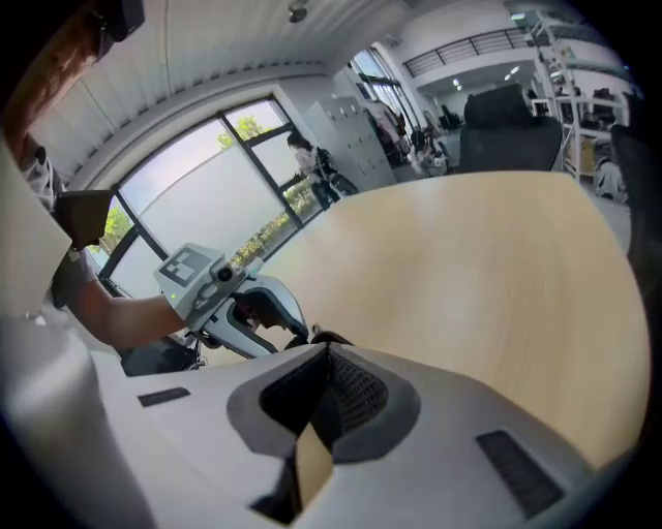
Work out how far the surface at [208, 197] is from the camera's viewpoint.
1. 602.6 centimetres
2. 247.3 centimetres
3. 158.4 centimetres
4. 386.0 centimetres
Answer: 3
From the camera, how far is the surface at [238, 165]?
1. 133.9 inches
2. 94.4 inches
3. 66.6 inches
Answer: 3
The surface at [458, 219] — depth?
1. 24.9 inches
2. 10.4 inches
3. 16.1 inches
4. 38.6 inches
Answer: 2
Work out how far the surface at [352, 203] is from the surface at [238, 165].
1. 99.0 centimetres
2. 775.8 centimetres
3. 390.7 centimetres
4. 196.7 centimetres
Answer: 4
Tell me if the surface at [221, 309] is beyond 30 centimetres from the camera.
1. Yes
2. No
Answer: 2
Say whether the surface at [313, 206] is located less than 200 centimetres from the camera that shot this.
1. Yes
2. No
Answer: 2
